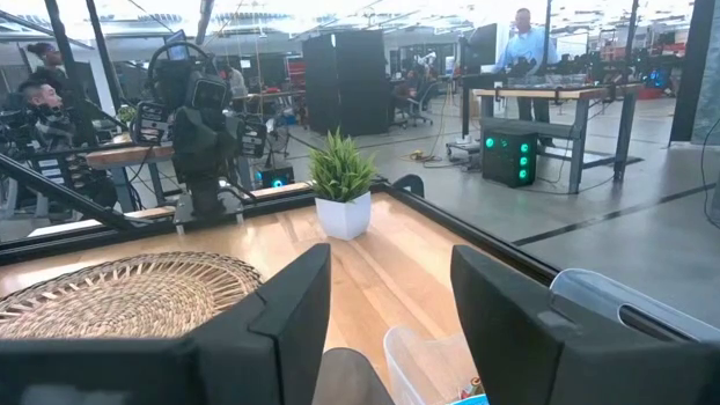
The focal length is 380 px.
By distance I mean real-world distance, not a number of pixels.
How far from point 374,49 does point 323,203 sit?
437.8 cm

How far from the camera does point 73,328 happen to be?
1.390 ft

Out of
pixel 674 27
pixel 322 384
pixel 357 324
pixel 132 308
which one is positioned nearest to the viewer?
pixel 322 384

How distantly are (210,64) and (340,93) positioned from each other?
162.50 inches

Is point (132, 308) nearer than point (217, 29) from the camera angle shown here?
Yes

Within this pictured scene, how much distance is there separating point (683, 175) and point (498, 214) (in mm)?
1868

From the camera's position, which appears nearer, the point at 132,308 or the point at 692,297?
the point at 132,308

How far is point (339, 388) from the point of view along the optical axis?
0.803ft

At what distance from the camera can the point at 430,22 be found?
4.62m

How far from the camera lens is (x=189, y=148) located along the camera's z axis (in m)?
0.53

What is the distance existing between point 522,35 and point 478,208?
1.75 m

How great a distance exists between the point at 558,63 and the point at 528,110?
1.904 ft

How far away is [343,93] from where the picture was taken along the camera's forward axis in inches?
179.05

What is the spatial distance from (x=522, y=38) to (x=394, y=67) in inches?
68.54

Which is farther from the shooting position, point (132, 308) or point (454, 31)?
point (454, 31)

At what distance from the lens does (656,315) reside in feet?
0.90

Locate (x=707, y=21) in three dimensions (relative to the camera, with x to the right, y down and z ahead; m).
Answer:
(3.240, -1.685, 3.484)

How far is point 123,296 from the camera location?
1.577ft

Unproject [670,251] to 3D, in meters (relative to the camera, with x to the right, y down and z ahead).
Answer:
(1.697, 0.269, 2.033)

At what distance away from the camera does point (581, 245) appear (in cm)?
217.4

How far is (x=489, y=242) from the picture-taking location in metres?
0.54

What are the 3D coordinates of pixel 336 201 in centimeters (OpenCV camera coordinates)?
(-3.7, -0.1, 58.2)

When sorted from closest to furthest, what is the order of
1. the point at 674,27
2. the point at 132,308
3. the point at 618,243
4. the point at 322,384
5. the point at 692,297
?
the point at 322,384 < the point at 132,308 < the point at 692,297 < the point at 618,243 < the point at 674,27
